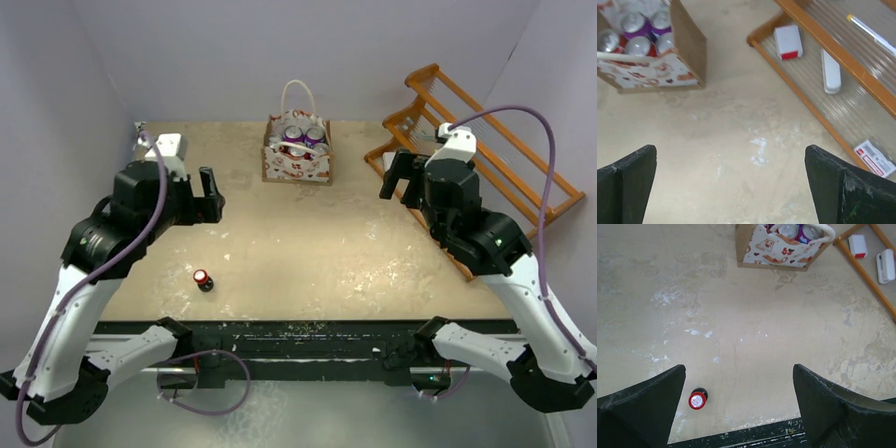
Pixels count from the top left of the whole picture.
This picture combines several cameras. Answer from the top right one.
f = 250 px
How far must I translate sideways so my jaws align with the small packet seen at (875, 156) (cm)?
Answer: Right: 25.7 cm.
What's the depth to the small packet seen at (875, 156) (cm)?
Answer: 44.1 cm.
How far forward must the end effector still travel before its fingertips come level with the white bar seen at (831, 70) (cm)?
Answer: 30.4 cm.
How far does the white bar seen at (831, 70) sit to either side of the jaws (cm)?
Answer: Right: 19.3 cm.
